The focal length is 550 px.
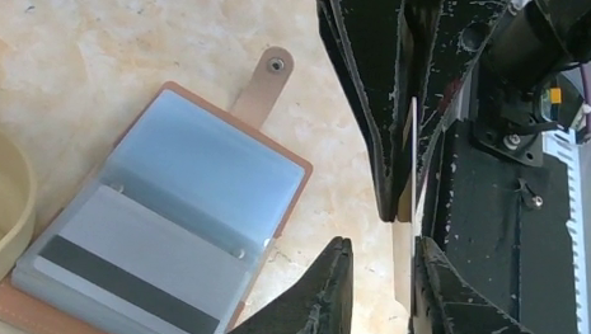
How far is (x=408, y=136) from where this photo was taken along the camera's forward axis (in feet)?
0.56

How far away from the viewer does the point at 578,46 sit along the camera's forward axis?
38.6 centimetres

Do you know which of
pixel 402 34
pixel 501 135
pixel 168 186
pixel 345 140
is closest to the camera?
pixel 402 34

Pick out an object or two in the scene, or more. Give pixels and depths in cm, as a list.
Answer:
- oval tray [26,187]: 26.2 cm

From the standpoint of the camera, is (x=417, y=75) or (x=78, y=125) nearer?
(x=417, y=75)

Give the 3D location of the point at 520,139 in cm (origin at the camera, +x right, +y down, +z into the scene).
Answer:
(18.7, -2.4, 43.5)

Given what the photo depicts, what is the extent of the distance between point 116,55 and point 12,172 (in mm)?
108

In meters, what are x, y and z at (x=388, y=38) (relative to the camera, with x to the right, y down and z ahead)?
(0.025, -0.034, 0.145)

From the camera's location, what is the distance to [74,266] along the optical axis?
268 mm

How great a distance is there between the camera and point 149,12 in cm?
37.6

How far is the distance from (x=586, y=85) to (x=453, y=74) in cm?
43.4

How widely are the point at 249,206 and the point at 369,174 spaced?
0.10 metres

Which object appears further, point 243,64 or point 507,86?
point 507,86

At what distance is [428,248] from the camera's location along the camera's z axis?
0.14 m

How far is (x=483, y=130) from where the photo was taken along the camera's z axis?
16.79 inches

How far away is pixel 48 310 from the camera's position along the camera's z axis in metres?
0.27

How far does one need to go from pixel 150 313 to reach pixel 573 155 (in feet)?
1.24

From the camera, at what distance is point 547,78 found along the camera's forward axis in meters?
0.44
